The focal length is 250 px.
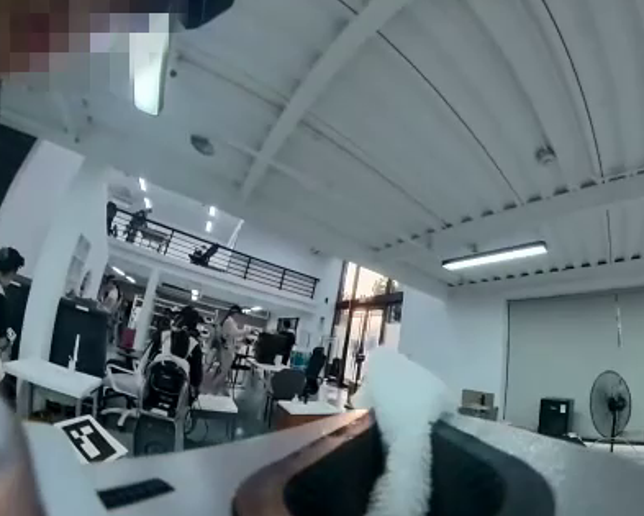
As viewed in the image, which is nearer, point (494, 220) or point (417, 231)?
point (494, 220)

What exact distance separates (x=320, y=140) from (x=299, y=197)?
0.890 m

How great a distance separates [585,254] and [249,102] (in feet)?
12.808

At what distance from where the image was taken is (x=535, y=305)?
2908 millimetres

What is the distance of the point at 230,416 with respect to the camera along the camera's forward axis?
1939mm

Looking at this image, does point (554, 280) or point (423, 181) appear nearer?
point (423, 181)

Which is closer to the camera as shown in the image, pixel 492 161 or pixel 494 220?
pixel 492 161

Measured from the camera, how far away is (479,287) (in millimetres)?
3799

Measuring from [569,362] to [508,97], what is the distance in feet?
11.897

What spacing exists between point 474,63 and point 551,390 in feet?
13.435

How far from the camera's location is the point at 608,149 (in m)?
0.893

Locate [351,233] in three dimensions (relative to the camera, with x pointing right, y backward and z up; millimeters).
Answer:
(372, -3211, 323)

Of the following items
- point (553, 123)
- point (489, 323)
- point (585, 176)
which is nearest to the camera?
point (553, 123)

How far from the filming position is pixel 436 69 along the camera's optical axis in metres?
1.098

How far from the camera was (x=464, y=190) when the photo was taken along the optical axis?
6.185ft

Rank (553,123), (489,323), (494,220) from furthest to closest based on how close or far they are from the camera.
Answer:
1. (489,323)
2. (494,220)
3. (553,123)

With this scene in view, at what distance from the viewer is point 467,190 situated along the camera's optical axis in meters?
1.872

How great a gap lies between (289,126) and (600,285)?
418.9cm

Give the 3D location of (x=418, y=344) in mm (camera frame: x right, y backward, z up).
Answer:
(1950, -4626, -1814)

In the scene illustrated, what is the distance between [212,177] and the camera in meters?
2.722

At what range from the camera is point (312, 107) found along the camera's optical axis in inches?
63.45

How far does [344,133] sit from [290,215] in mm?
1422

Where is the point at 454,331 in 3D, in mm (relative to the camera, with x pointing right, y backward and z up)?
(2411, -3957, -1366)
